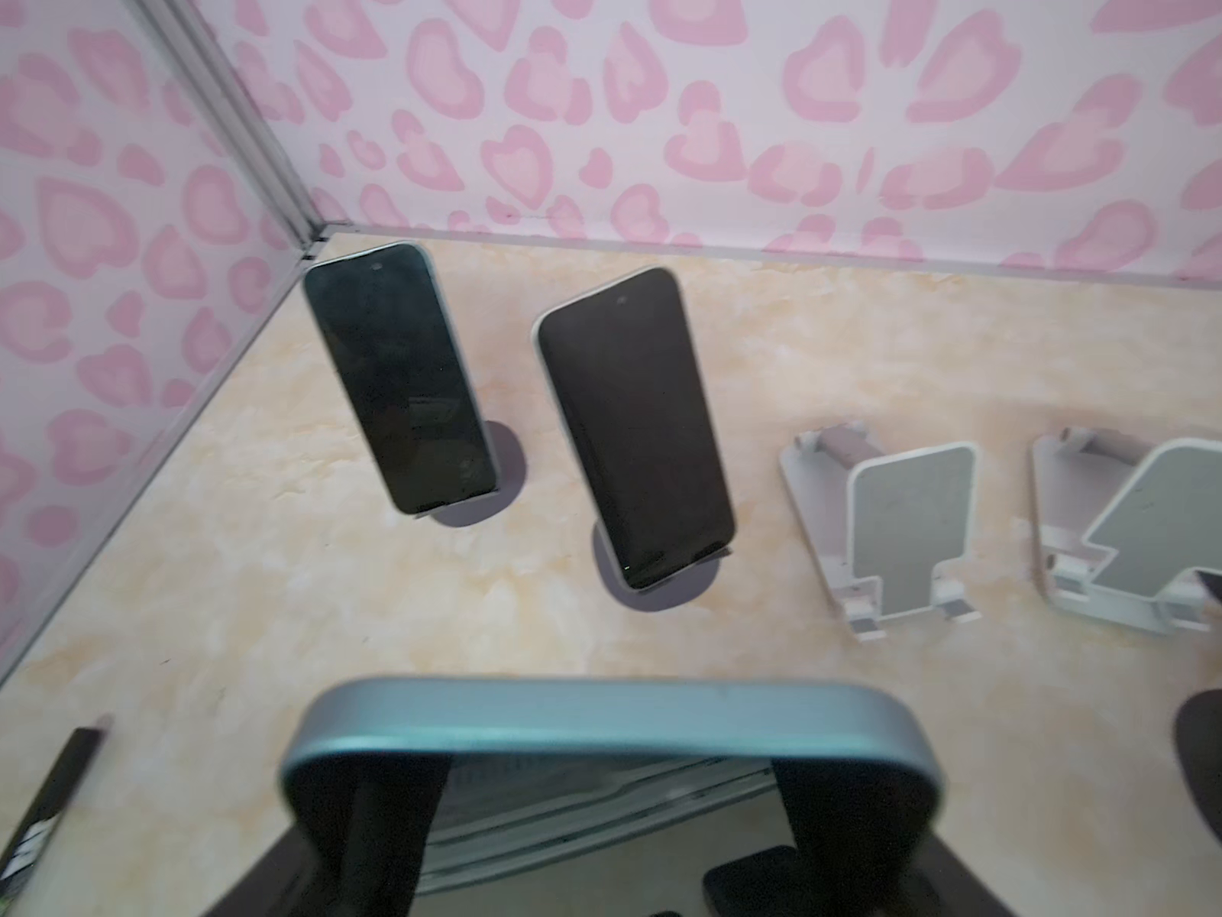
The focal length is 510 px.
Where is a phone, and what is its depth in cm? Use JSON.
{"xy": [373, 294], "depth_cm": 28.1}
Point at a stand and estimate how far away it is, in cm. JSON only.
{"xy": [882, 507], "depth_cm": 25.8}
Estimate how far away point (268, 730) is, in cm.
31.7
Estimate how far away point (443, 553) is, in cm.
36.1
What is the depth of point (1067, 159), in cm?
37.2
